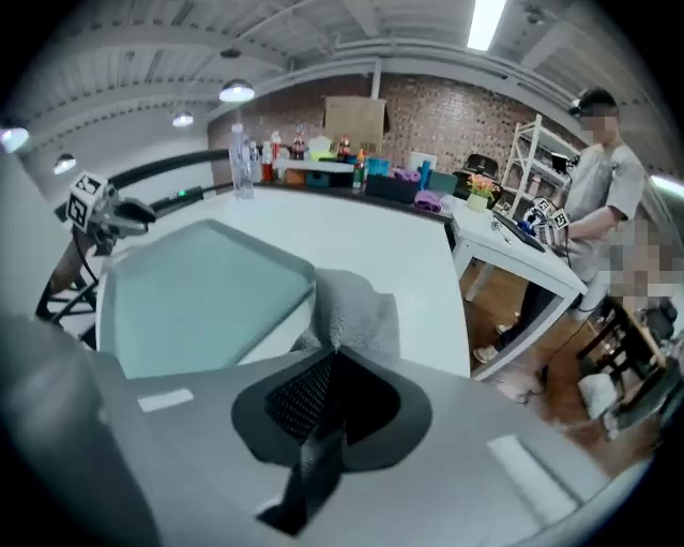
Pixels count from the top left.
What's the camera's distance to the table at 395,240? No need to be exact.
about 11 in
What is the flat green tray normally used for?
It is normally used for holding or carrying items.
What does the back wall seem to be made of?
Red-brown brick
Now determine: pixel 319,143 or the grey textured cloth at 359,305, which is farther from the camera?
pixel 319,143
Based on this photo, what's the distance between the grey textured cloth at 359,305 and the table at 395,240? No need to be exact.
about 7 in
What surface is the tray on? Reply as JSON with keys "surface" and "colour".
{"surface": "table", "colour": "white"}
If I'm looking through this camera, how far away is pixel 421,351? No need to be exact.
about 5 in
